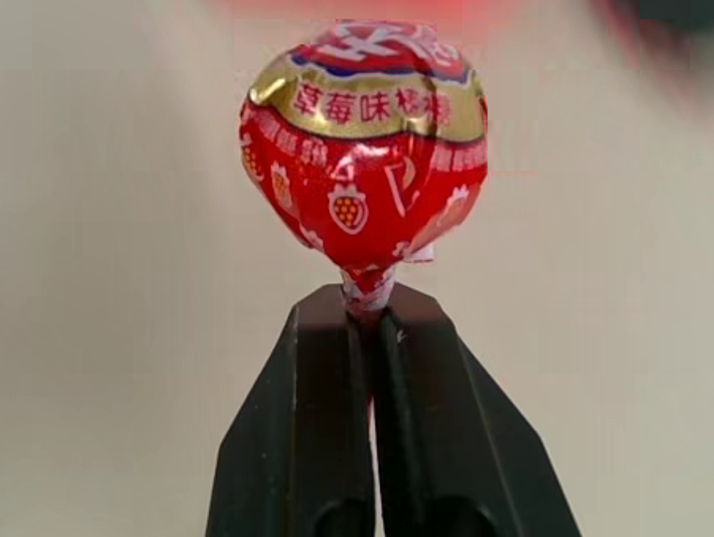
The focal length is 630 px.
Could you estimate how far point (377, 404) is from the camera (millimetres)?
about 78 mm

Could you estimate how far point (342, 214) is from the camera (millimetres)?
about 72 mm

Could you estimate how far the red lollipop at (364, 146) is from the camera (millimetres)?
about 69 mm

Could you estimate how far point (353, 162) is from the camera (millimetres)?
about 70 mm

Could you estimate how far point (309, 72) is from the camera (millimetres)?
about 74 mm

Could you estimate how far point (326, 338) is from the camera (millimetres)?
about 77 mm

